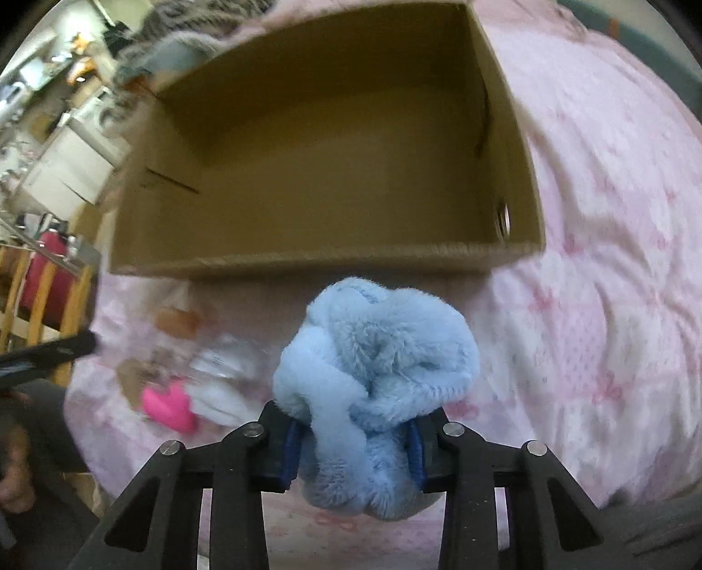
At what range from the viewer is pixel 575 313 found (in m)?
0.146

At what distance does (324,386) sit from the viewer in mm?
80

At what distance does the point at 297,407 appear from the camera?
0.273 ft

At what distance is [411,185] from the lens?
0.209 m

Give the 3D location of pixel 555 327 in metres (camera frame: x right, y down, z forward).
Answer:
(0.132, 0.025, 0.146)

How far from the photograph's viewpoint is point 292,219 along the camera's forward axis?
0.765ft

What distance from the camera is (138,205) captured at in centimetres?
16.7

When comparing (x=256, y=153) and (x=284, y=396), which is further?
(x=256, y=153)

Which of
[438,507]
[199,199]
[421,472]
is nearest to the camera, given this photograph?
[421,472]

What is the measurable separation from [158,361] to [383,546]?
9.52 inches

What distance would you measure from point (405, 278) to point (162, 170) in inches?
8.66

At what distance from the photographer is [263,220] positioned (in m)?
0.241

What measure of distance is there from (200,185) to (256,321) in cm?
14.8

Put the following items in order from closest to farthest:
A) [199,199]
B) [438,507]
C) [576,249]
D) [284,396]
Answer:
[284,396]
[438,507]
[576,249]
[199,199]

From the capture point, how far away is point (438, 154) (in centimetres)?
20.5

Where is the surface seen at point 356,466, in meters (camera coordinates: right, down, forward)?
(0.001, 0.056, 0.074)

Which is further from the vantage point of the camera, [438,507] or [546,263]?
[546,263]

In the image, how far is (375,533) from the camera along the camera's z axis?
0.370 ft

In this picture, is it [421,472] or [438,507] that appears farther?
[438,507]

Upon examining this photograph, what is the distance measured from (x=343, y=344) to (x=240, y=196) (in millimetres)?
221

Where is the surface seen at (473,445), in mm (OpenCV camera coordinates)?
(35, 45, 65)

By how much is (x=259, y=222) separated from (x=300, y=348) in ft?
0.604

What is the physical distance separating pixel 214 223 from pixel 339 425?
0.812 feet
